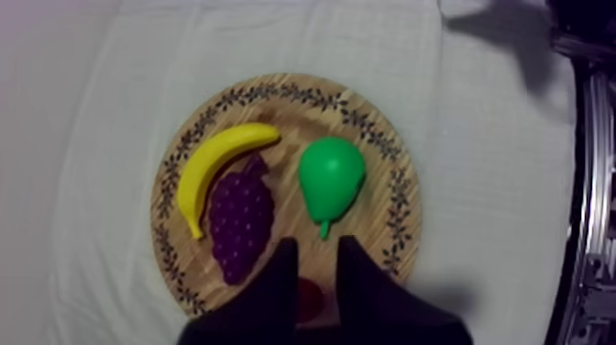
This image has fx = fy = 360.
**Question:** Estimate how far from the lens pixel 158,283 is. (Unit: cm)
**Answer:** Pixel 158,283 sits about 43 cm away.

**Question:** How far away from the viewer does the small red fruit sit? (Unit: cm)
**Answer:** Approximately 34 cm.

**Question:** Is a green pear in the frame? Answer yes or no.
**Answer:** yes

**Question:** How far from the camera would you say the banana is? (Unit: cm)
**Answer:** I'd estimate 40 cm.

